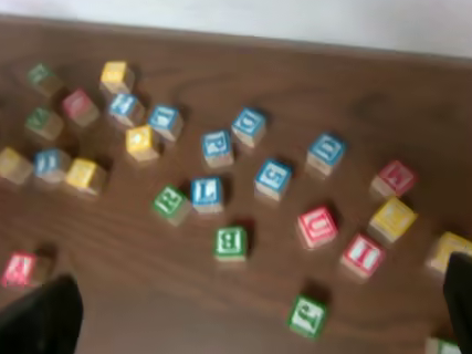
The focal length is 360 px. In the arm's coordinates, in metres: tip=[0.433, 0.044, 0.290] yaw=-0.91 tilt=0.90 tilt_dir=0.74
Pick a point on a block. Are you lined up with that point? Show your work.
Block: pixel (306, 318)
Spot straight below the gripper: (282, 331)
Error right in the image ≈ 0.024 m
Error up in the image ≈ 0.010 m
Image right, in the arm's axes = (cos(yaw), sin(yaw)) = (cos(-0.91), sin(-0.91)) = (0.614, -0.790)
Image up, in the arm's axes = (-sin(yaw), cos(yaw)) = (0.790, 0.614)
Move = error right * image right + error up * image up = 0.024 * (0.614, -0.790) + 0.010 * (0.790, 0.614) = (0.023, -0.013) m
Target = tip + move = (0.433, 0.044) + (0.023, -0.013) = (0.456, 0.031) m
Length of the move = sqrt(0.023^2 + (-0.013)^2) = 0.026 m
Lined up (within 0.02 m)? 0.026 >= 0.02, so no
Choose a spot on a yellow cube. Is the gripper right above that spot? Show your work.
Yellow cube: pixel (392, 219)
Spot straight below the gripper: (282, 331)
Error right in the image ≈ 0.113 m
Error up in the image ≈ 0.098 m
Image right, in the arm's axes = (cos(yaw), sin(yaw)) = (cos(-0.91), sin(-0.91)) = (0.614, -0.790)
Image up, in the arm's axes = (-sin(yaw), cos(yaw)) = (0.790, 0.614)
Move = error right * image right + error up * image up = 0.113 * (0.614, -0.790) + 0.098 * (0.790, 0.614) = (0.147, -0.029) m
Target = tip + move = (0.433, 0.044) + (0.147, -0.029) = (0.580, 0.015) m
Length of the move = sqrt(0.147^2 + (-0.029)^2) = 0.150 m
Lined up (within 0.02 m)? 0.150 >= 0.02, so no
